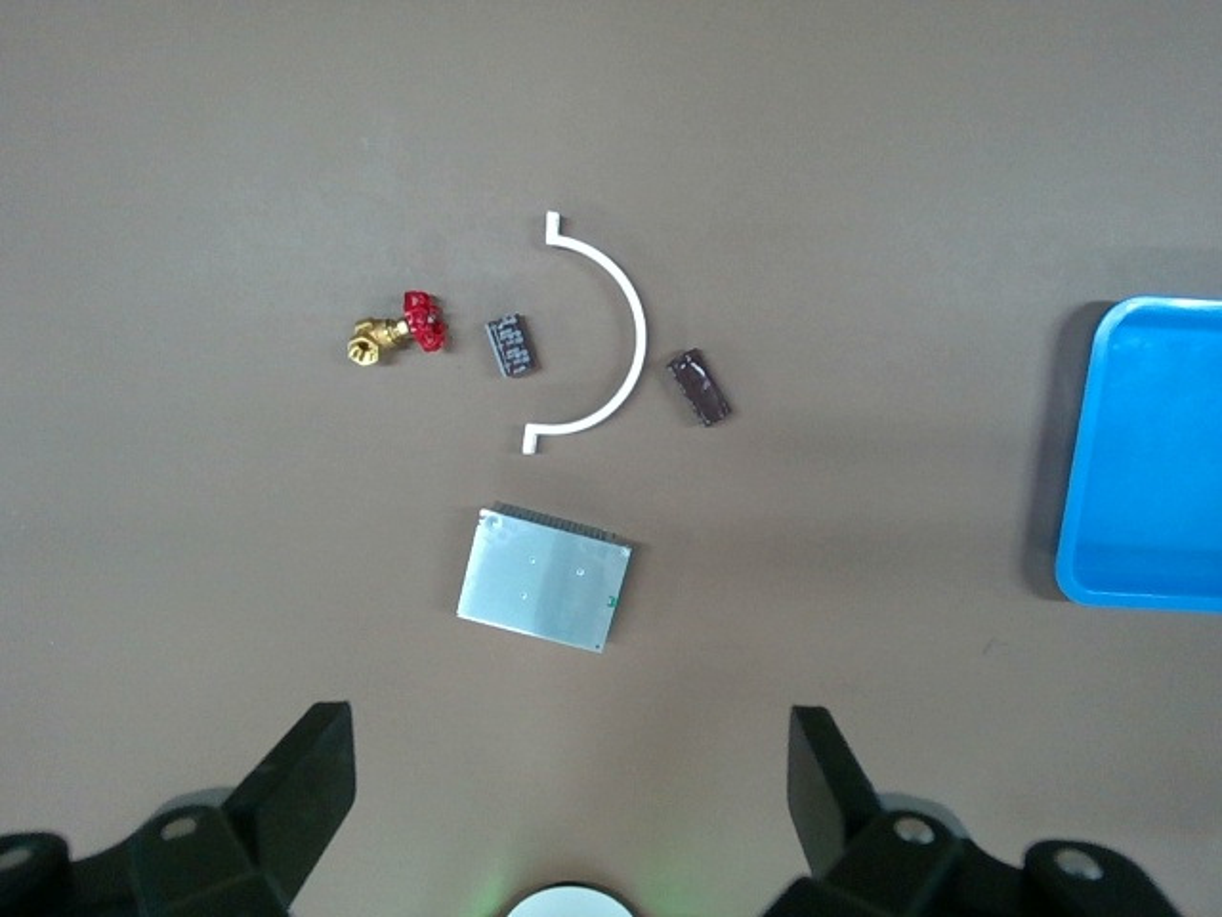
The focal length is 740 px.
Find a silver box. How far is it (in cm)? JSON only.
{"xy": [545, 574], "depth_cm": 62.9}
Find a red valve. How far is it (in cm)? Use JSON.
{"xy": [422, 314], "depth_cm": 58.7}
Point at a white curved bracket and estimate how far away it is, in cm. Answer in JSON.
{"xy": [554, 237], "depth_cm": 59.7}
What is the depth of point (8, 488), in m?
0.66
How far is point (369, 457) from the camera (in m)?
0.65
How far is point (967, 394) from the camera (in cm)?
63.7
